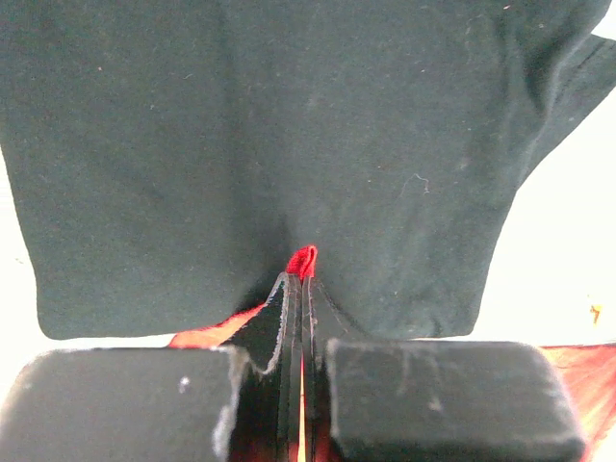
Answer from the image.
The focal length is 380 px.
nearer to lens (the point at (564,203) / the point at (39,74)): The point at (39,74).
distance from the point at (39,74) to the point at (170,224): 6.5 centimeters.
the point at (170,224) z distance from camera: 14.9 centimeters.
